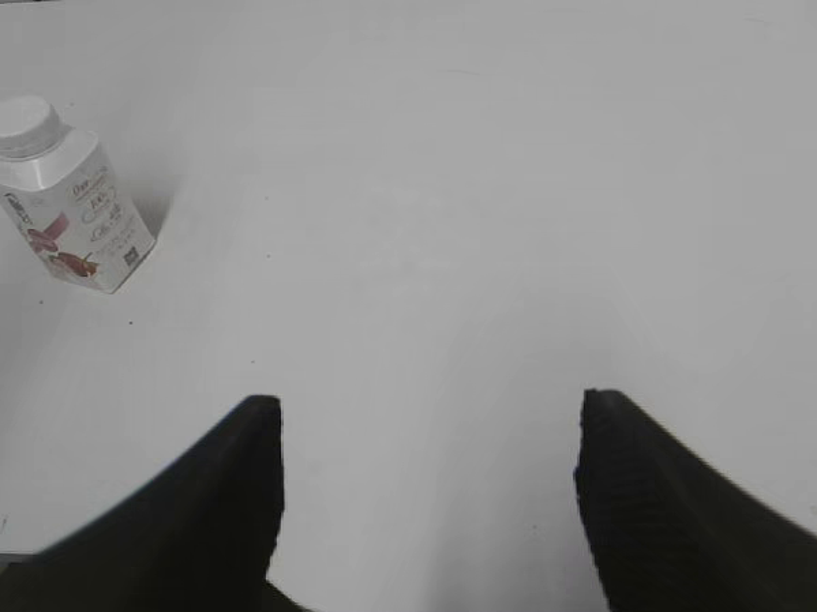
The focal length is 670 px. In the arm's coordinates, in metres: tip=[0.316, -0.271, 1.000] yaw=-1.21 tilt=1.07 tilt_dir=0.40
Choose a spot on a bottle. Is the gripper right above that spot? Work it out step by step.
Bottle: pixel (64, 201)
Spot straight below the gripper: below the image
Offset right in the image ≈ -0.213 m
Offset up in the image ≈ 0.225 m
Image right, in the arm's axes = (cos(yaw), sin(yaw)) = (cos(-1.21), sin(-1.21)) = (0.353, -0.936)
Image up, in the arm's axes = (-sin(yaw), cos(yaw)) = (0.936, 0.353)
Move = offset right × image right + offset up × image up = -0.213 × (0.353, -0.936) + 0.225 × (0.936, 0.353) = (0.135, 0.279) m
Target = tip + move = (0.316, -0.271) + (0.135, 0.279) = (0.451, 0.008) m
Length of the move = √(0.135² + 0.279²) = 0.310 m
Lined up (within 0.02 m)? 0.310 ≥ 0.02, so no
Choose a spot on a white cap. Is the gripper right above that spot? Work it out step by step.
White cap: pixel (32, 128)
Spot straight below the gripper: below the image
Offset right in the image ≈ -0.218 m
Offset up in the image ≈ 0.243 m
Image right, in the arm's axes = (cos(yaw), sin(yaw)) = (cos(-1.21), sin(-1.21)) = (0.353, -0.936)
Image up, in the arm's axes = (-sin(yaw), cos(yaw)) = (0.936, 0.353)
Move = offset right × image right + offset up × image up = -0.218 × (0.353, -0.936) + 0.243 × (0.936, 0.353) = (0.150, 0.290) m
Target = tip + move = (0.316, -0.271) + (0.150, 0.290) = (0.466, 0.019) m
Length of the move = √(0.150² + 0.290²) = 0.326 m
Lined up (within 0.02 m)? 0.326 ≥ 0.02, so no
